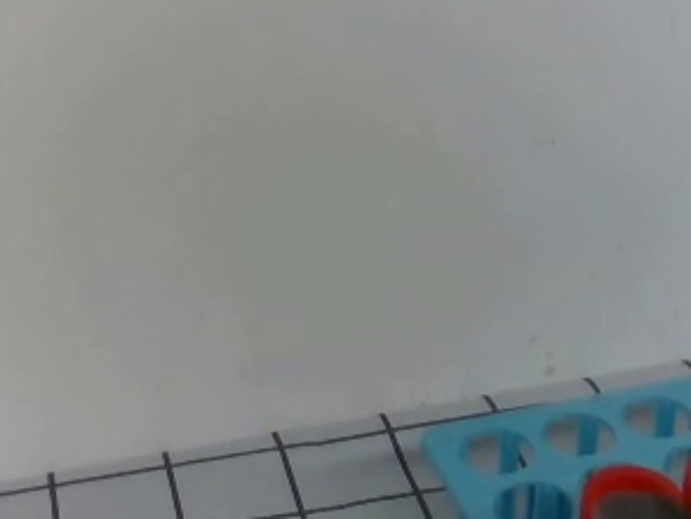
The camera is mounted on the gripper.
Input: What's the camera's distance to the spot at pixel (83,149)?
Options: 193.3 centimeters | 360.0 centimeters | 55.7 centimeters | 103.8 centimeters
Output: 55.7 centimeters
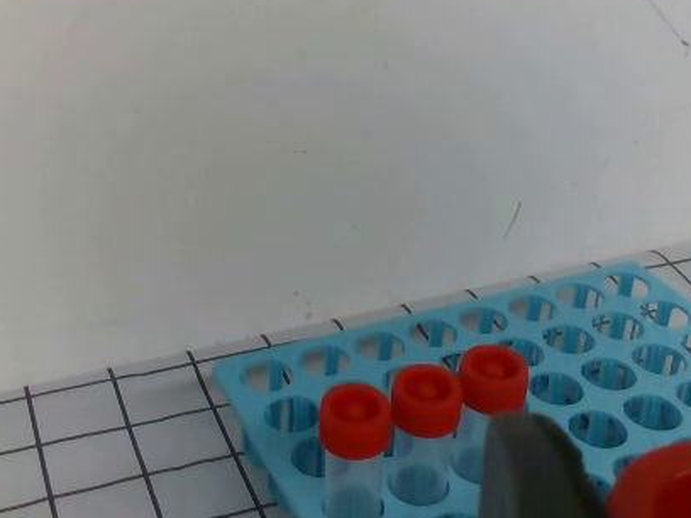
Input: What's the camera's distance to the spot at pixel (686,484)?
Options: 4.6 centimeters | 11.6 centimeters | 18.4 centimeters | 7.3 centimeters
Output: 11.6 centimeters
